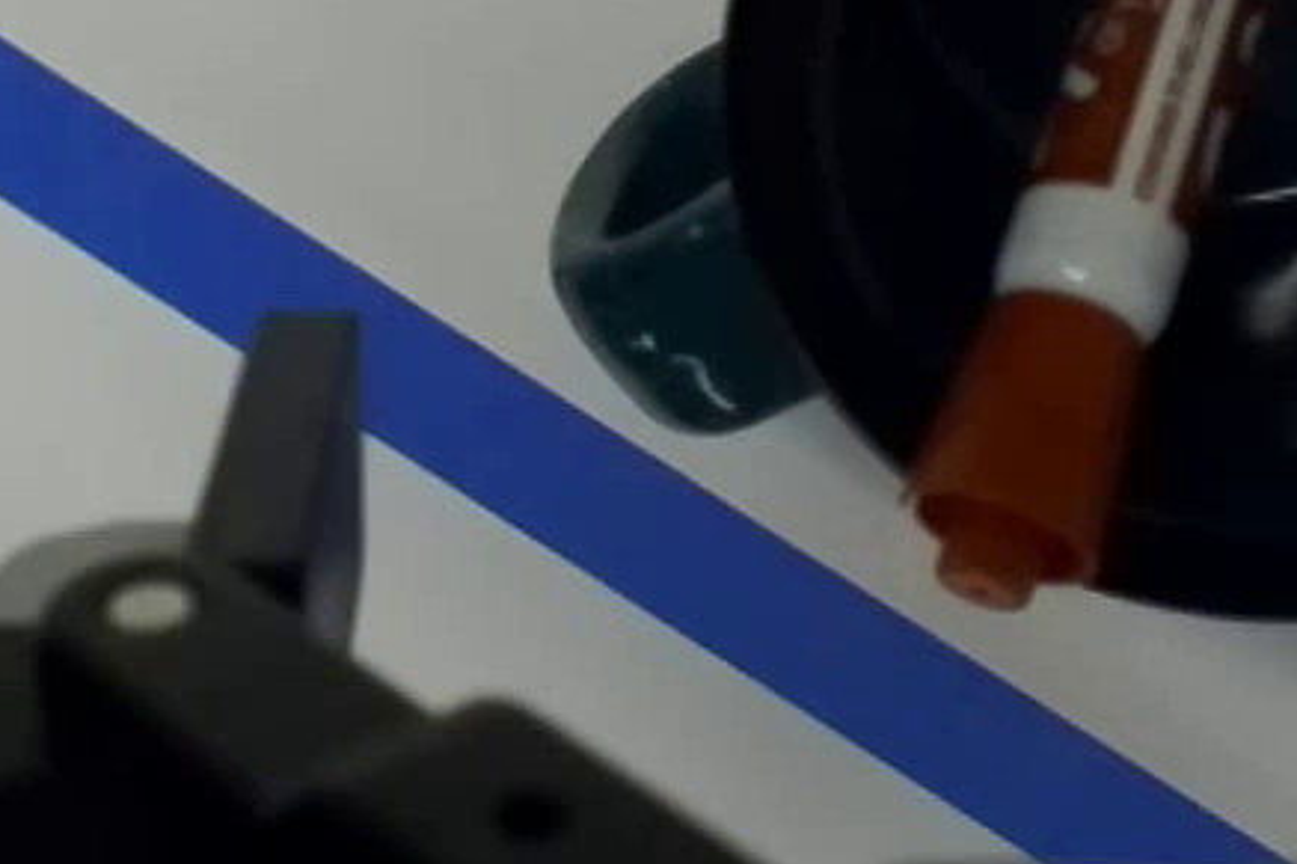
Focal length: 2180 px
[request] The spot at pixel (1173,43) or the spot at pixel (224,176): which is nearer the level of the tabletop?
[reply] The spot at pixel (224,176) is lower.
